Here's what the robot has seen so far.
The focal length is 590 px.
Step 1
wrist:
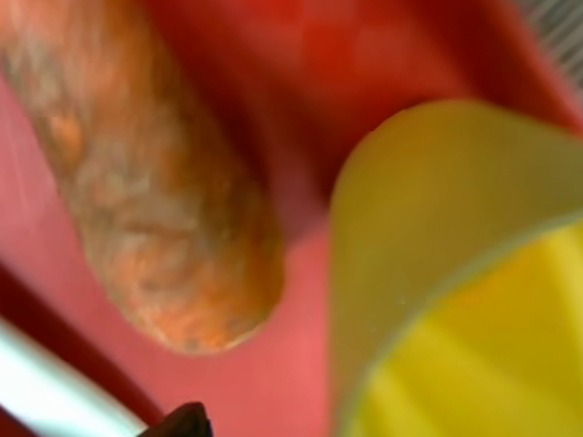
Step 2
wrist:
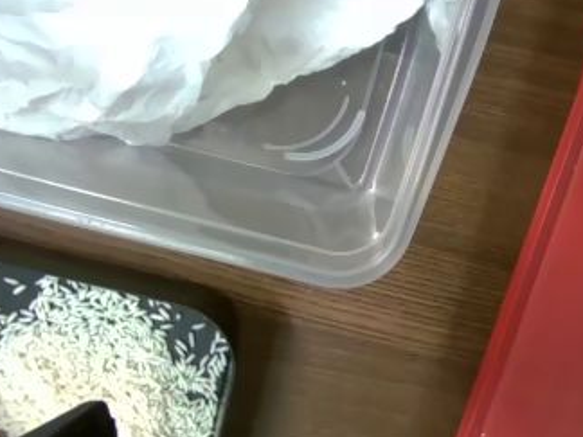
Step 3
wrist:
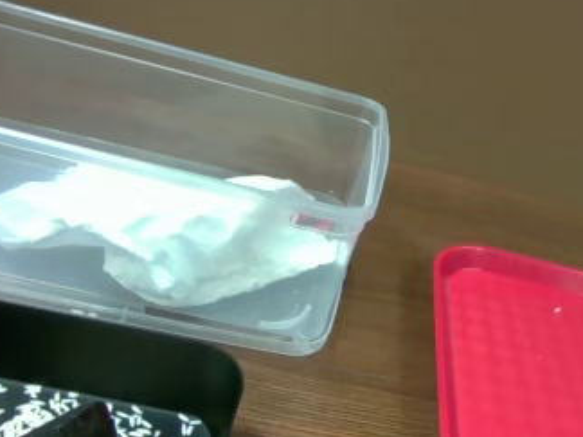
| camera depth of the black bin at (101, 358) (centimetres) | 29.5 |
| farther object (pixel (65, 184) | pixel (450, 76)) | pixel (450, 76) |
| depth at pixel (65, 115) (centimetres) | 48.5 |
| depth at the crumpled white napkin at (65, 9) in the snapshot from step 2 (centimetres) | 21.0 |
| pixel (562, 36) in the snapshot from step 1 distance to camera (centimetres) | 13.3 |
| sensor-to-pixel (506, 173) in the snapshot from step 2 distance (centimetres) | 24.6 |
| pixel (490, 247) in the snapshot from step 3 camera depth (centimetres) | 49.5 |
